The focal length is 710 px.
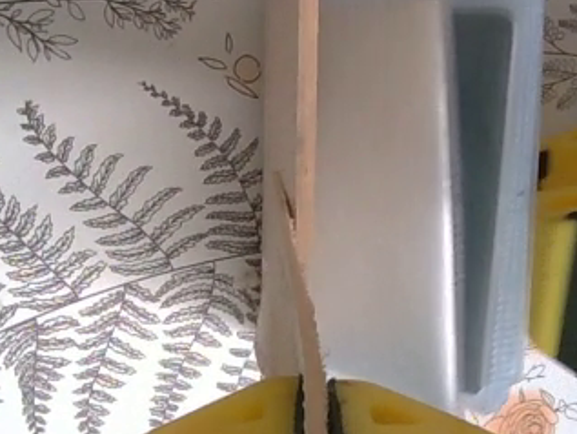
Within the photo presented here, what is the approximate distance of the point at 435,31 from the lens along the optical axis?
13.3 cm

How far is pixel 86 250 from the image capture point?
18.2 centimetres

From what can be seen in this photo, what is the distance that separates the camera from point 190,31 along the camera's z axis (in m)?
0.179

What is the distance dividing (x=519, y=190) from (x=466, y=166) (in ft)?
0.041

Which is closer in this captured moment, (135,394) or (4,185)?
(4,185)

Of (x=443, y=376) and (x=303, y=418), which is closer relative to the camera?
(x=303, y=418)

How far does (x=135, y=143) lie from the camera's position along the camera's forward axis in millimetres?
181

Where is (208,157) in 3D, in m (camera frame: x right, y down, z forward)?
(-0.021, -0.016, 0.189)

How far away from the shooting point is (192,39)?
18.0cm

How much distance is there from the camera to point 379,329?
14.8 centimetres

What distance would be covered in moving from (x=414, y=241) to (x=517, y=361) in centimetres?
4.5

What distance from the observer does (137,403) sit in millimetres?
197

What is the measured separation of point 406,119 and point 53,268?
0.323 ft

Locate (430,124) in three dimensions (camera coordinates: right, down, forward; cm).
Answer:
(2.7, -1.8, 13.5)

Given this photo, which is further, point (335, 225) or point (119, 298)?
point (119, 298)

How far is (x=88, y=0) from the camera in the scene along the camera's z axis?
16.9 centimetres

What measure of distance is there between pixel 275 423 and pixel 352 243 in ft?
0.231

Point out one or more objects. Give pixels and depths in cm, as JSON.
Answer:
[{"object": "grey-blue inner pockets", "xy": [483, 157], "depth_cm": 13.8}]
